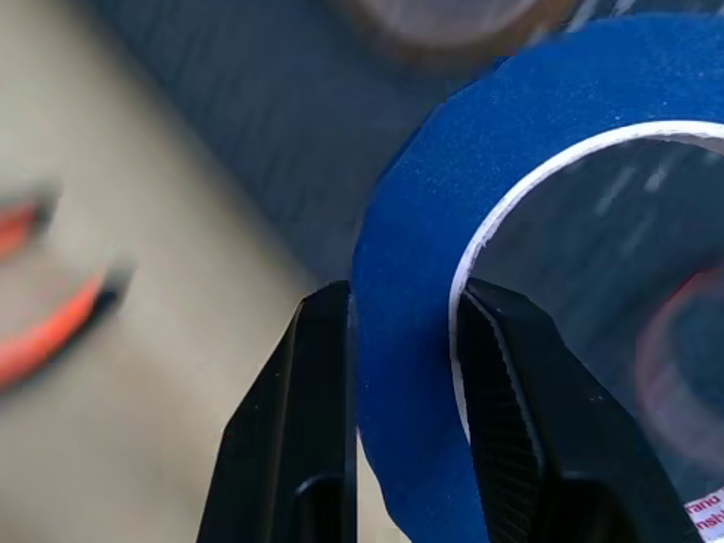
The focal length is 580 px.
**Question:** What depth would a depth sensor at the camera report for the spot at (437, 396)? In millimeters, please. Leave out the unit.
**Answer:** 97

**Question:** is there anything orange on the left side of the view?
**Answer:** Yes, there are blurry orange and black curved pieces on the left.

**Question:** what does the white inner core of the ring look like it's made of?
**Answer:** It looks like cardboard or thick paper.

**Question:** How far away does the blue tape at (412, 261) sit from the point where this was shot? In millimeters, please. Leave out the unit.
**Answer:** 95

**Question:** What is the true 3D distance from the spot at (717, 73) to the blue tape at (412, 261)? In millimeters, please. Leave out the unit.
**Answer:** 58

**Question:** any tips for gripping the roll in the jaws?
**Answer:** Pinch it across the wall of the ring with light force so the core doesn't get crushed.

**Question:** Determine the distance from the spot at (53, 348) to the spot at (404, 495). In millimeters, please. Leave out the unit.
**Answer:** 184

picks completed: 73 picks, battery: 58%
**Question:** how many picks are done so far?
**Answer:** 73 picks are done.

